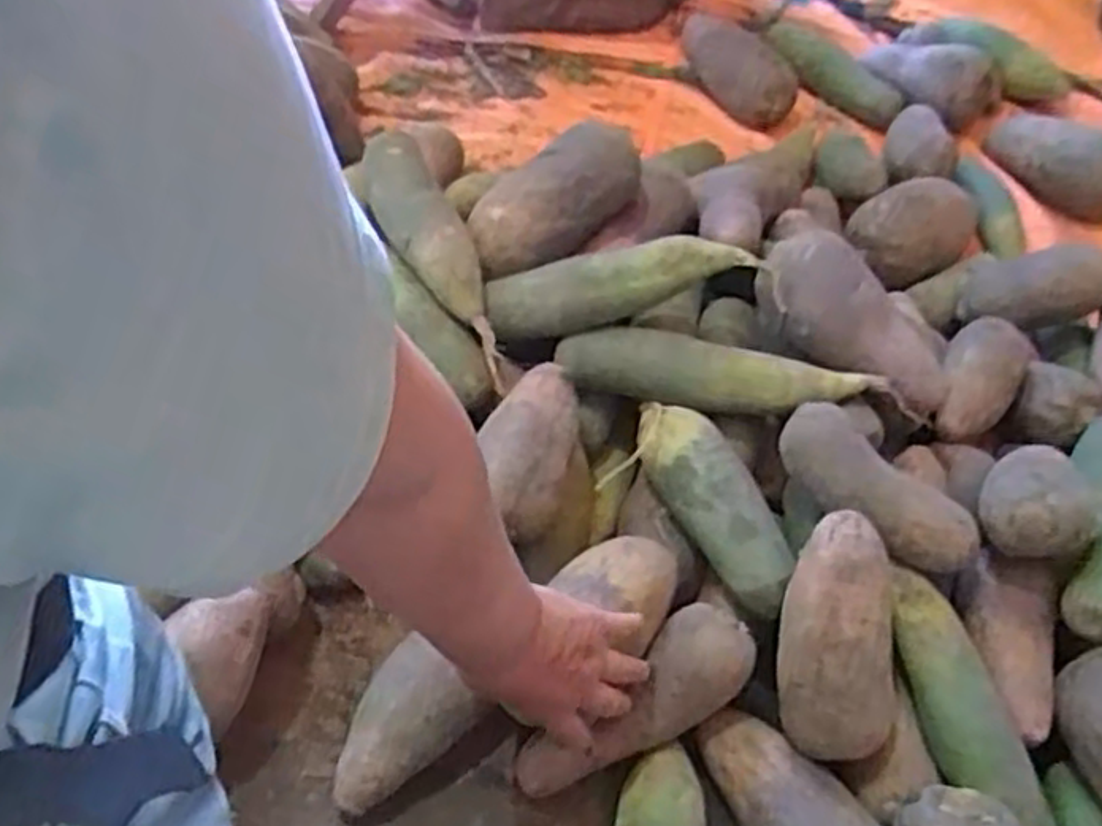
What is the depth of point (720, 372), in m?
0.744
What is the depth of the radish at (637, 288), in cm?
76.1
